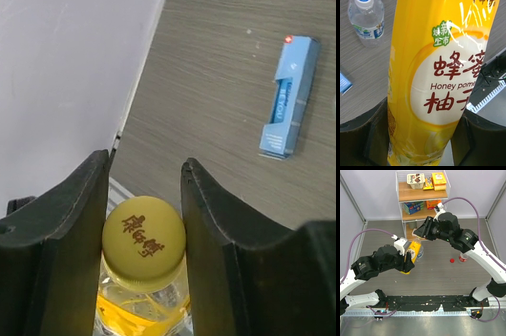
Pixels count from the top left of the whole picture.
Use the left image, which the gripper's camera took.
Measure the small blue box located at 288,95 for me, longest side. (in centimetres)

16.4 centimeters

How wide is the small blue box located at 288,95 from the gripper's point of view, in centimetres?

4.4 centimeters

